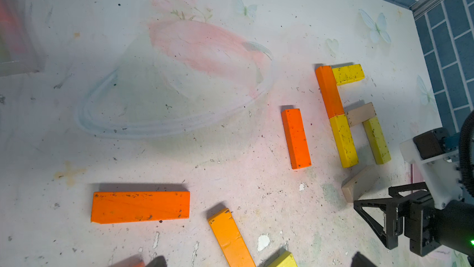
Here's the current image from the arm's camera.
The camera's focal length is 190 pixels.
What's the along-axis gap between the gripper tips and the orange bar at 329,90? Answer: 28.3 cm
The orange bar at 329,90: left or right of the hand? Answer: right
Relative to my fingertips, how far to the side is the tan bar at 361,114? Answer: 20.2 cm to the right
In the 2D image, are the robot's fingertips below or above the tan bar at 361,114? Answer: below
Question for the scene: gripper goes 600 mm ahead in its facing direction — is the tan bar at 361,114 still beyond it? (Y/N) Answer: N
